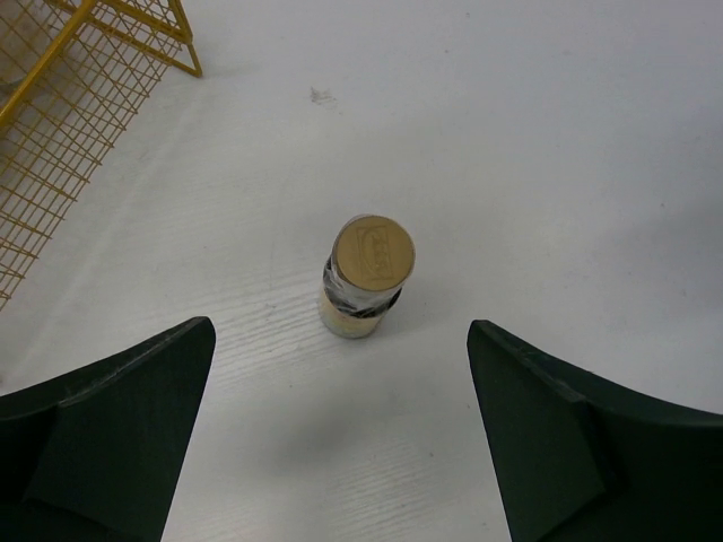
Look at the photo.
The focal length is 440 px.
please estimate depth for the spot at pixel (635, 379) roughly 30.2 cm
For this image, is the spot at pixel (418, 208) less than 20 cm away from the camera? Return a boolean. false
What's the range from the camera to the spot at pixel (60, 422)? roughly 7.5 cm
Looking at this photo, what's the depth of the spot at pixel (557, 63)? roughly 34.6 cm
